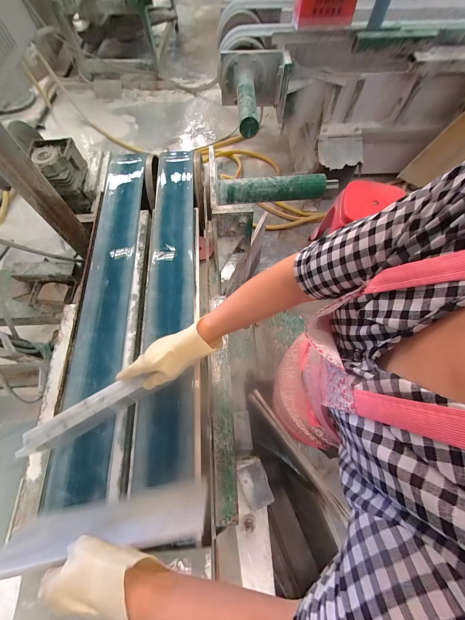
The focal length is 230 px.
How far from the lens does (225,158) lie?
1.94m

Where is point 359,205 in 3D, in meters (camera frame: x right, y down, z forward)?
(0.607, -0.503, 1.107)

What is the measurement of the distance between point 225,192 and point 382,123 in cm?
134.8

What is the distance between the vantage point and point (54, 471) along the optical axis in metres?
0.44

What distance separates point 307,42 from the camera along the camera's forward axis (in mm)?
1138

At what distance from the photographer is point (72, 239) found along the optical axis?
2.315ft

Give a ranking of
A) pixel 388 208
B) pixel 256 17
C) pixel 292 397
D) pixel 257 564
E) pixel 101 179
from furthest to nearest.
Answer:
pixel 256 17, pixel 101 179, pixel 292 397, pixel 257 564, pixel 388 208

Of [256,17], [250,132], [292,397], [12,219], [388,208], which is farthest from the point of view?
[12,219]

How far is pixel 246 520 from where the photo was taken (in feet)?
1.47

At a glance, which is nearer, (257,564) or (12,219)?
(257,564)

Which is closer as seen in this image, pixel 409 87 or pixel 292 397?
pixel 292 397

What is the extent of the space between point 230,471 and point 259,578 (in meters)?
0.18

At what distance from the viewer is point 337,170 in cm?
141.7

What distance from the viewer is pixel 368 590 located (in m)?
0.16

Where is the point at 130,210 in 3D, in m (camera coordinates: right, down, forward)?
(-0.304, -0.300, 0.692)

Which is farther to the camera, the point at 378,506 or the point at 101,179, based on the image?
the point at 101,179

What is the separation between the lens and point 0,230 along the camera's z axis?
1.56 meters

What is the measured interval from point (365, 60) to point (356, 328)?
1.77 metres

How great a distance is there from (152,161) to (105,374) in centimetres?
73.1

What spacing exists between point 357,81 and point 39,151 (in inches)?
62.62

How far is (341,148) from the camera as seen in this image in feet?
4.60

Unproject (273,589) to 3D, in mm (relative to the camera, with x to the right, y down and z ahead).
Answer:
(72, 490, 404)

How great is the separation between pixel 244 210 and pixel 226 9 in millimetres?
1476
